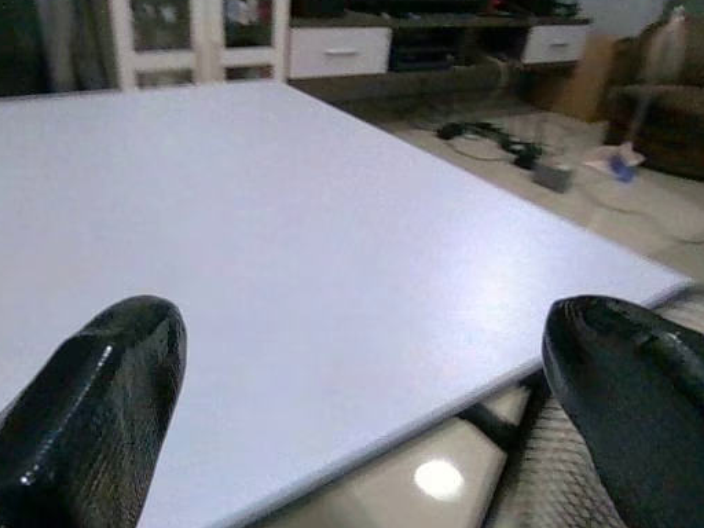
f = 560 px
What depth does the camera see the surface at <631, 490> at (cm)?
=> 8.1 cm
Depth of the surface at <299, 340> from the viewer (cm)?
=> 37.9 cm
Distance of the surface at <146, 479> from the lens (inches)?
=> 3.3 in
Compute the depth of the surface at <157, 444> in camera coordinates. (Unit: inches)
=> 3.5 in
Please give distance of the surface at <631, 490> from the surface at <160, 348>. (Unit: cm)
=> 7.3 cm
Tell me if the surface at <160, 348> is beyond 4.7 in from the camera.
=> No
